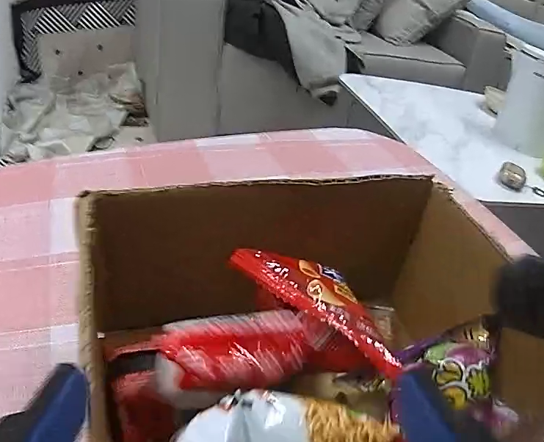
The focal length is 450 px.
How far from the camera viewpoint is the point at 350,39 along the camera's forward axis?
1.667m

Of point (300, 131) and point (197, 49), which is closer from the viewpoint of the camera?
point (300, 131)

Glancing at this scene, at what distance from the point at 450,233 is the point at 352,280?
0.247 feet

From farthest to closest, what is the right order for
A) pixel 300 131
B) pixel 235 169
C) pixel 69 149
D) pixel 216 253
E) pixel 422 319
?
pixel 69 149
pixel 300 131
pixel 235 169
pixel 422 319
pixel 216 253

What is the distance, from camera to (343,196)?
0.260 meters

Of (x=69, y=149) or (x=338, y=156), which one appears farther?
(x=69, y=149)

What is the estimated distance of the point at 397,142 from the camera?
1.862ft

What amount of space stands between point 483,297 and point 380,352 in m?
0.084

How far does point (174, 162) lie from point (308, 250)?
0.831ft

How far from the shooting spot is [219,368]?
188mm

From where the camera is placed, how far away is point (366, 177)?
0.262 metres

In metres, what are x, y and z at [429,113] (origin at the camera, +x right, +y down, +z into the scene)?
(0.408, -0.281, 1.102)

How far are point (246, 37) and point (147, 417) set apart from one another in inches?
56.67

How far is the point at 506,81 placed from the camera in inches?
74.59

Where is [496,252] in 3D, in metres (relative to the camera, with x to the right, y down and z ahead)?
(0.123, 0.016, 0.225)

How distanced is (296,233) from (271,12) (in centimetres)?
137.3

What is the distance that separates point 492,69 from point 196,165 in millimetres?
1904

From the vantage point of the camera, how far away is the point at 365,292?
1.029 ft

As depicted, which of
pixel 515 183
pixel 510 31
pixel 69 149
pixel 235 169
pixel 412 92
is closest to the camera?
pixel 235 169

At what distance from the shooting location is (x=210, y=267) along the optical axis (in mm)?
258

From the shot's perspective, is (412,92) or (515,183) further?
(412,92)

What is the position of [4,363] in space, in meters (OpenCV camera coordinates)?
(-0.177, 0.093, 0.251)

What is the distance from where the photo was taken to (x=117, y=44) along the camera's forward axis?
6.897ft
